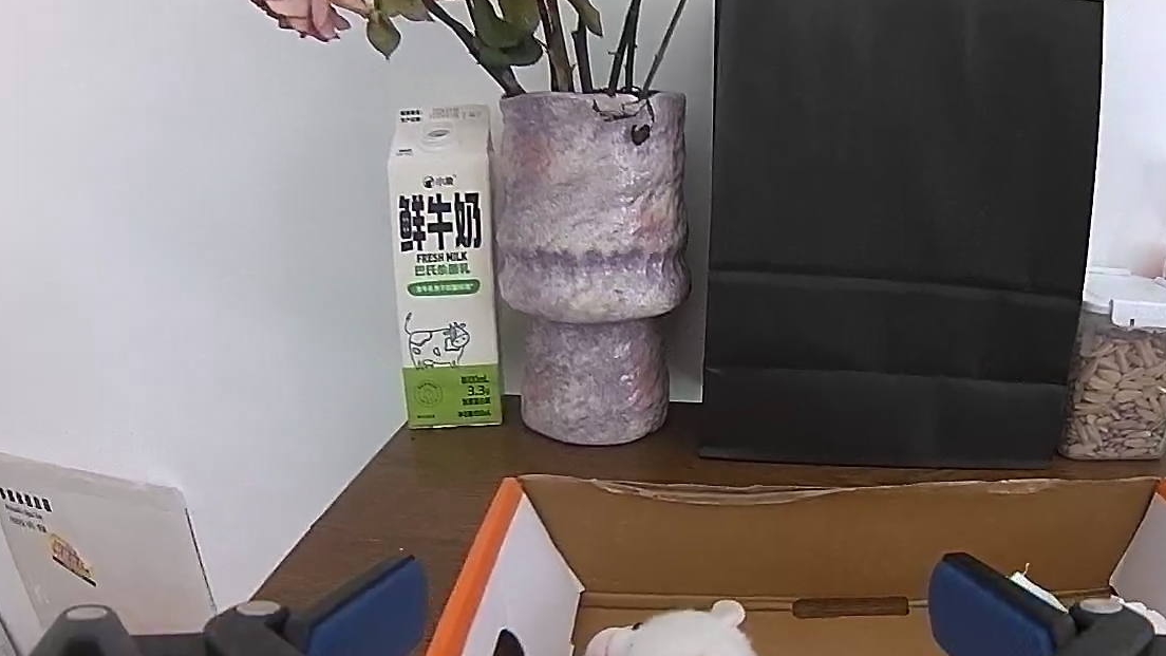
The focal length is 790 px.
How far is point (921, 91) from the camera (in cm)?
47.2
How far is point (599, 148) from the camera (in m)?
0.48
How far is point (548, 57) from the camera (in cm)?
47.1
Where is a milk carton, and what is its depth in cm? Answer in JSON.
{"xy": [436, 166], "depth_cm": 52.1}
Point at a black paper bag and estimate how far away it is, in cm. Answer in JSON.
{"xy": [906, 133], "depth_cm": 48.1}
